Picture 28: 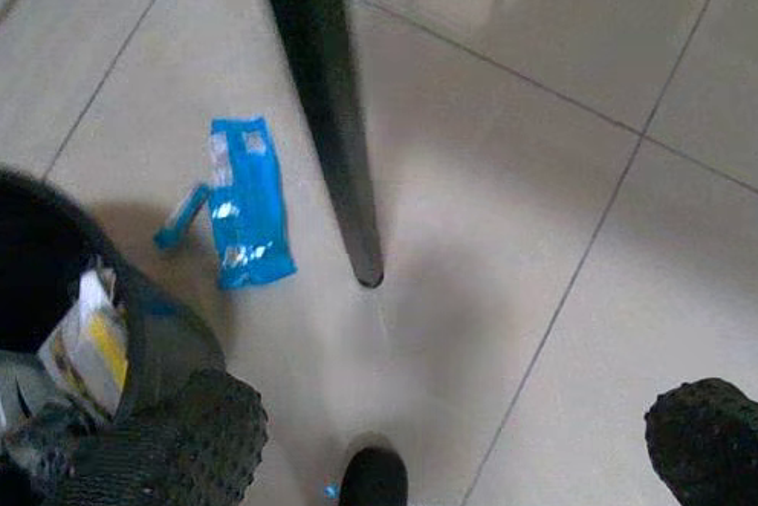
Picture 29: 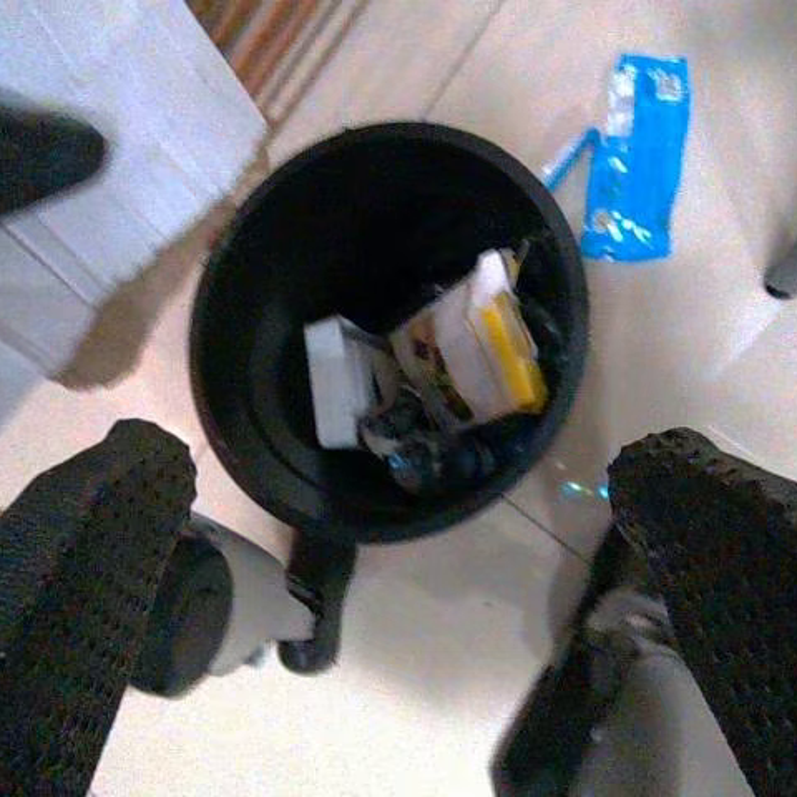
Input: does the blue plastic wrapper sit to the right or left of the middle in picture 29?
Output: right
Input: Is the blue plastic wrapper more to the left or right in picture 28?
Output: left
